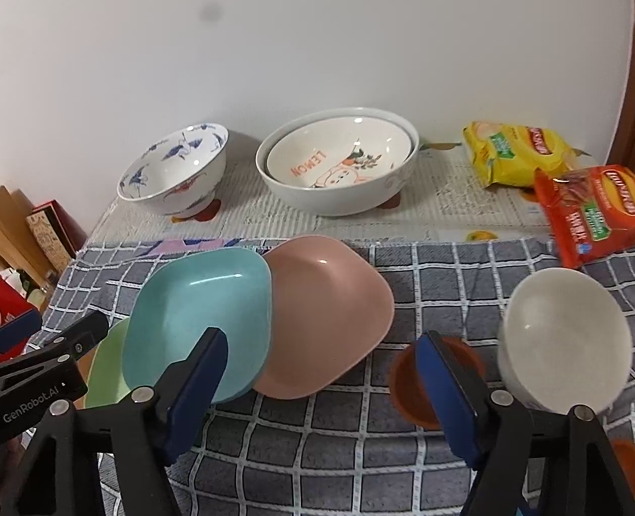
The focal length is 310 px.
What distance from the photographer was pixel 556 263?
0.814ft

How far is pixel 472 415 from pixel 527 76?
49.2 cm

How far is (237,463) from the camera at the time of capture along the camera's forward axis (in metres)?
0.19

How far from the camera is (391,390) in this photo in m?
0.20

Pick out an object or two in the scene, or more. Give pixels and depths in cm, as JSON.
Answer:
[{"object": "small brown bowl", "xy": [409, 389], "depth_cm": 20.7}, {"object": "white bowl", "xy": [565, 348], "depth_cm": 18.9}]

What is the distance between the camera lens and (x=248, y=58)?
0.37 meters

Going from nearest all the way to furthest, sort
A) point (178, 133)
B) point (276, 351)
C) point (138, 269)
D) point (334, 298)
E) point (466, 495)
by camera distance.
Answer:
point (466, 495) → point (276, 351) → point (334, 298) → point (138, 269) → point (178, 133)

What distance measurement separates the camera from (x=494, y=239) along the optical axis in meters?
0.29

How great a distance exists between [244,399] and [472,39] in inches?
19.79

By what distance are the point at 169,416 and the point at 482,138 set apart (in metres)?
0.42

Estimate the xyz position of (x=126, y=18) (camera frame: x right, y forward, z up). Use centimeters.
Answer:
(-29.1, 29.8, 36.1)

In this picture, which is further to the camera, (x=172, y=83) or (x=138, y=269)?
(x=172, y=83)

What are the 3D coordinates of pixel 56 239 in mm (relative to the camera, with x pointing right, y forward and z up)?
(-697, 615, 45)

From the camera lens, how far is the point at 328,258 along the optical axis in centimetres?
30.2

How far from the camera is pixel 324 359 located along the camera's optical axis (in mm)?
247

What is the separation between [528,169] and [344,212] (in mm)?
241

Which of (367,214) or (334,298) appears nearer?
(334,298)

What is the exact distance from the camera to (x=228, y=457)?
0.20m
